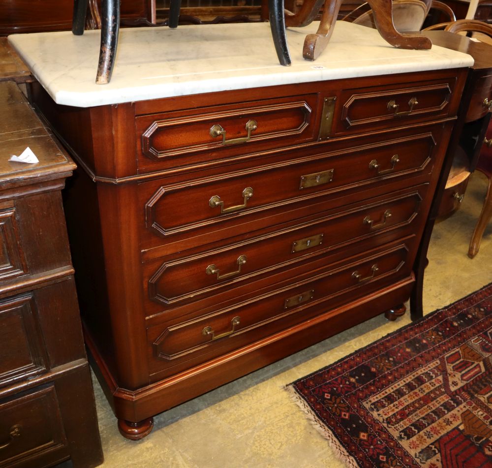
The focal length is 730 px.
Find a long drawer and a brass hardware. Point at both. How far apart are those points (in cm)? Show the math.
Long drawer: at (276, 190), depth ~ 213.1 cm
Brass hardware: at (233, 141), depth ~ 194.1 cm
Offset across the image ~ 17.0 cm
Depth offset = 213.1 - 194.1 = 19.0 cm
Total distance = sqrt(offset across the image**2 + depth offset**2) = sqrt(17.0**2 + 19.0**2) = 25.5 cm
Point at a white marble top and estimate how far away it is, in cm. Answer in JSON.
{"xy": [211, 59], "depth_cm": 197.8}
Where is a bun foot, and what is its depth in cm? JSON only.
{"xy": [135, 428], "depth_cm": 229.5}
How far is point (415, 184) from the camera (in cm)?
251.1
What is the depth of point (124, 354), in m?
2.118
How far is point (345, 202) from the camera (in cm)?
233.5
